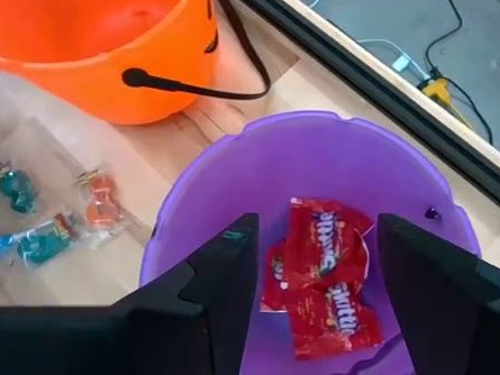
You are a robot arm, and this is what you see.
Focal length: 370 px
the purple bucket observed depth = 24 cm
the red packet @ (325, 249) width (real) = 6 cm
